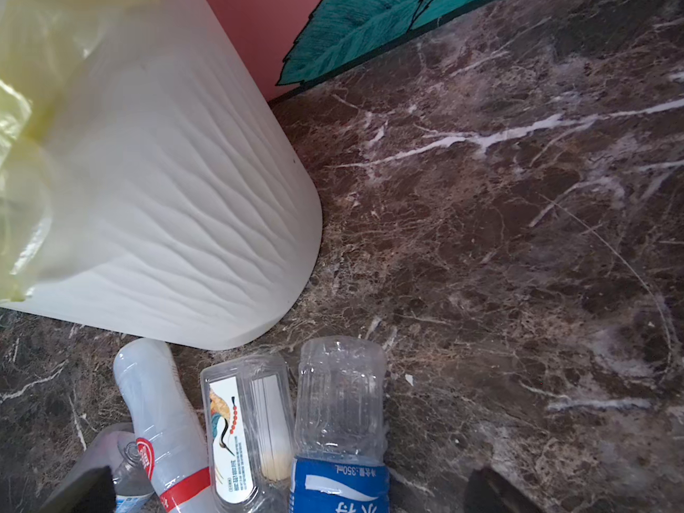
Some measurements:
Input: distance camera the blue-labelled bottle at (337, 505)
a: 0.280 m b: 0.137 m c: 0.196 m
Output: c
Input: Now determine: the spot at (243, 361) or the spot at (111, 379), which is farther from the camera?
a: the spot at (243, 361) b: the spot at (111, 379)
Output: b
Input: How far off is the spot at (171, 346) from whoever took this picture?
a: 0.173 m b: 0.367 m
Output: b
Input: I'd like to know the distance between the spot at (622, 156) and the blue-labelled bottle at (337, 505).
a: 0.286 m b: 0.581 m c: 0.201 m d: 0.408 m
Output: a
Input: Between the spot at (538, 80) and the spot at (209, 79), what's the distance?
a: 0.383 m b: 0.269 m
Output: b
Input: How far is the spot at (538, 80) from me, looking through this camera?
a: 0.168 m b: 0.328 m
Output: b
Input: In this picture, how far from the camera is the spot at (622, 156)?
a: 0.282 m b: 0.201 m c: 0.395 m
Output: a
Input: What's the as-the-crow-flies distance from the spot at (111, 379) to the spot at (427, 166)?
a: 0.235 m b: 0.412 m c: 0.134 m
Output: b
